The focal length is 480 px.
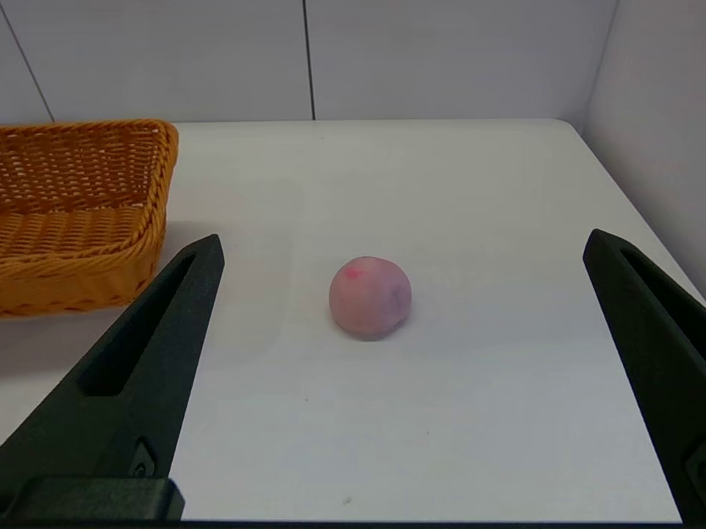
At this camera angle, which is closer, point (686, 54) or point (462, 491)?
point (462, 491)

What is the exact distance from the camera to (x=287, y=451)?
0.275m

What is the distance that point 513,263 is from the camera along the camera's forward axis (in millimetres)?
406

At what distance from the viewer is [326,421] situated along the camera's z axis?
0.290m

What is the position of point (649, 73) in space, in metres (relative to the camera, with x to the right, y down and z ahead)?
(0.319, -0.205, 0.504)

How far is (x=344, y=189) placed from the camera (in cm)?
51.6

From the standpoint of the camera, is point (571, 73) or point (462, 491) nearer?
point (462, 491)

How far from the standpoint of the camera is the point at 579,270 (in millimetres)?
395

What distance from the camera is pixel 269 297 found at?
0.383m

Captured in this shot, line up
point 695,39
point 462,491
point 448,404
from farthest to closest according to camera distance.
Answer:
point 695,39, point 448,404, point 462,491

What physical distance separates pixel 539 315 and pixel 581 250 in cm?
10.2

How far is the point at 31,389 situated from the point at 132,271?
10.3cm

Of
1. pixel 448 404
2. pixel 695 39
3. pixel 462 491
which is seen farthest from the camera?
pixel 695 39

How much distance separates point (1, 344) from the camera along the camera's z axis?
0.351 metres

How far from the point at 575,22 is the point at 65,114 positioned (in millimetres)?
702

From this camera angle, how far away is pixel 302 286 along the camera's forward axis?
391 mm

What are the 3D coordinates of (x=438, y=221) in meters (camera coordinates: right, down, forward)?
(0.083, -0.042, 0.462)

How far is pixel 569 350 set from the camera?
32.7 cm

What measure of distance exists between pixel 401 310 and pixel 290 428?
108 mm

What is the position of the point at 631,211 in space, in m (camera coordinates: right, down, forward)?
(0.276, -0.053, 0.464)

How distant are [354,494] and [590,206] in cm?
37.3

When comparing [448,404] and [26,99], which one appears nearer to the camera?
[448,404]

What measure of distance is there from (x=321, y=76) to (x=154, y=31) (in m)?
0.220
